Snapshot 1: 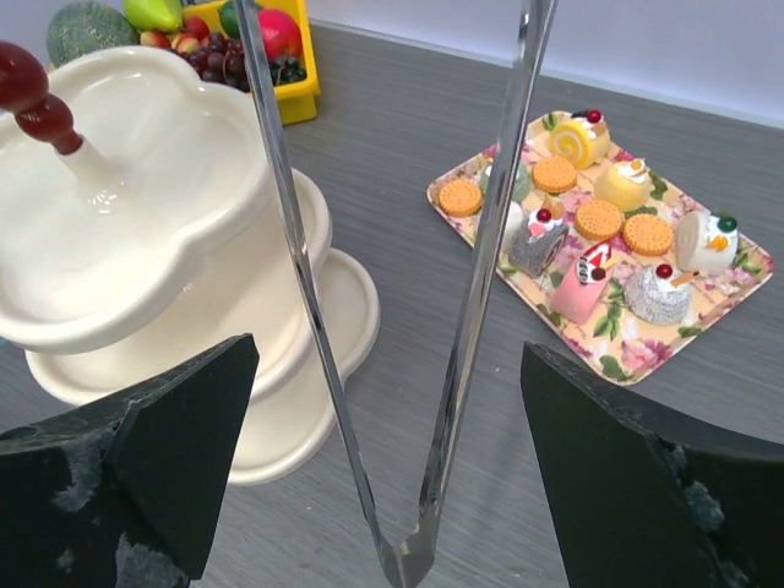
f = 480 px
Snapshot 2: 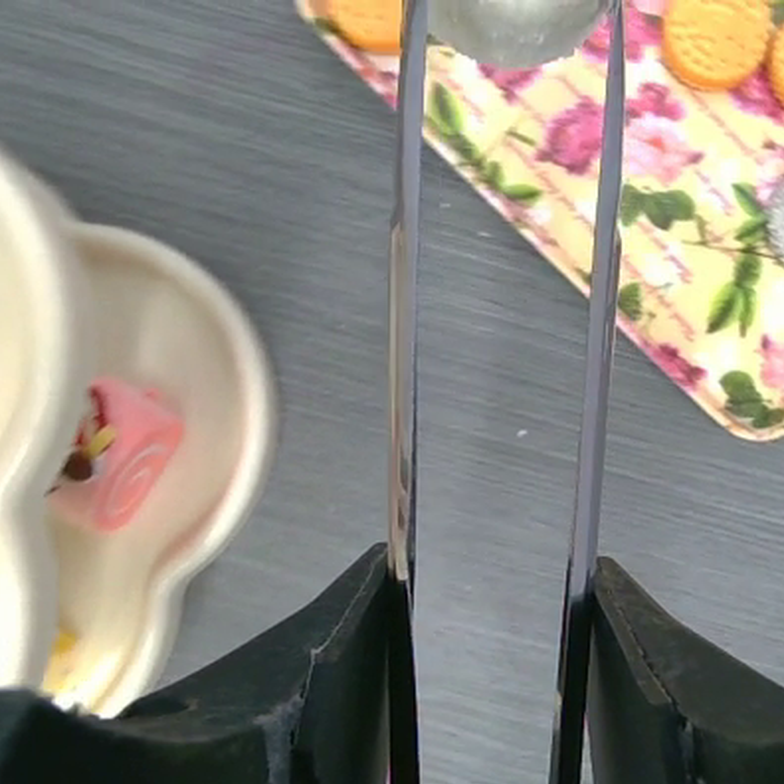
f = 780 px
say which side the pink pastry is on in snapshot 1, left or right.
right
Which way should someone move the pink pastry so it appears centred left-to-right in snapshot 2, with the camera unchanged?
right
